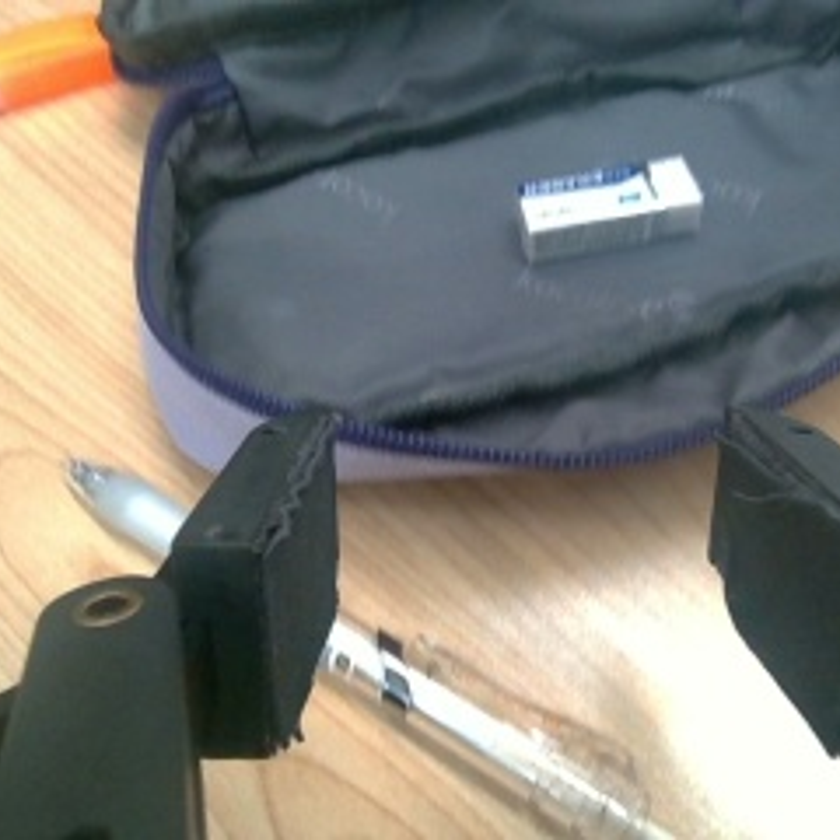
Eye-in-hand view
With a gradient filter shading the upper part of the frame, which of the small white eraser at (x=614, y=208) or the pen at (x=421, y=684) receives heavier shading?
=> The small white eraser
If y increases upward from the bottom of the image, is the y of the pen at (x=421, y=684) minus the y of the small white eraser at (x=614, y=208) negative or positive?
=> Negative
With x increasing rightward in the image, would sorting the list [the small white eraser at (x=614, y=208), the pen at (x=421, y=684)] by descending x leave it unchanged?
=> Yes
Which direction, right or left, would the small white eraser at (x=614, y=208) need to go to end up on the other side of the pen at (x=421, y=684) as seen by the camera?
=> Left
